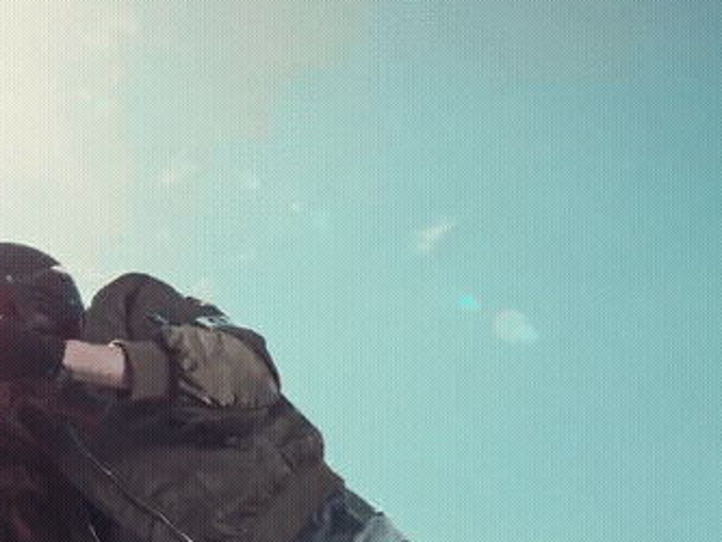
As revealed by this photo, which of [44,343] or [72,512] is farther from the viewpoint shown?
[72,512]

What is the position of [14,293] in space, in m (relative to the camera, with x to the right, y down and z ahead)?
(-1.44, 0.10, 4.35)

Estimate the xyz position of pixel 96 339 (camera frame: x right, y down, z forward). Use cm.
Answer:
(-102, 26, 404)

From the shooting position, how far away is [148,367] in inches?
141

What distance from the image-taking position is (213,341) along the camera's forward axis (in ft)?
12.1

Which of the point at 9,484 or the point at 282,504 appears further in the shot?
the point at 9,484

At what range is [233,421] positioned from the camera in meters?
3.79

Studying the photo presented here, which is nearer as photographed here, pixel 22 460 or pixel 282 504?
pixel 282 504

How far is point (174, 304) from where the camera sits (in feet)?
13.2

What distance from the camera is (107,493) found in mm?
4070

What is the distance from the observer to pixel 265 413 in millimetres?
3874

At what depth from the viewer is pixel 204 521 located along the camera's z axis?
3783 millimetres

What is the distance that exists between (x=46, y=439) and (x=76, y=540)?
1.45ft

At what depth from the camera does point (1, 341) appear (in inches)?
137

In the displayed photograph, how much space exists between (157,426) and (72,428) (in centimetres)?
50

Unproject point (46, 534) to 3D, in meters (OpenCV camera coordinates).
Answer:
(-1.34, 1.12, 4.48)

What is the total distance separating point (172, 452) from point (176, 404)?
34cm

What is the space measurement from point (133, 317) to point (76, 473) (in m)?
0.73

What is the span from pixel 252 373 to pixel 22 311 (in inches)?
47.1

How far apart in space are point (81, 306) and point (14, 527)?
1028 mm

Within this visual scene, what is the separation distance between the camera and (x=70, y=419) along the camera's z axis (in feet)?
13.8
